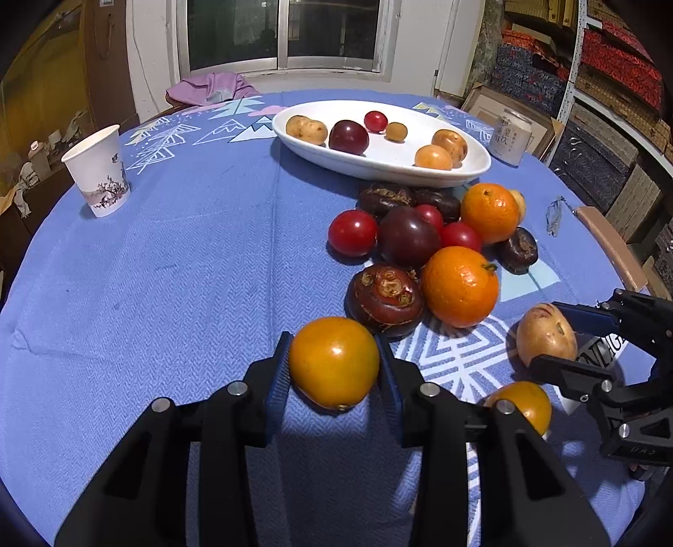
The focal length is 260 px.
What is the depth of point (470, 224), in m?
0.16
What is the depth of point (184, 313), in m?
0.13
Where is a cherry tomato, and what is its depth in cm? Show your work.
Position in the image: (351, 236)
Edge pixels: (328, 233), (376, 233)
Size in the image = 376 − 328 = 48 px
True size ≈ 2.9 cm
Distance from the camera = focal length × true size ÷ size in the image = 260 × 2.9 ÷ 48 = 15.7 cm
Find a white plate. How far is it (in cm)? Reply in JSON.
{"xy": [372, 164], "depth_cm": 17.9}
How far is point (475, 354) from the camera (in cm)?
12.8
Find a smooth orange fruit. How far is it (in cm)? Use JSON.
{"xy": [332, 354], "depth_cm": 9.1}
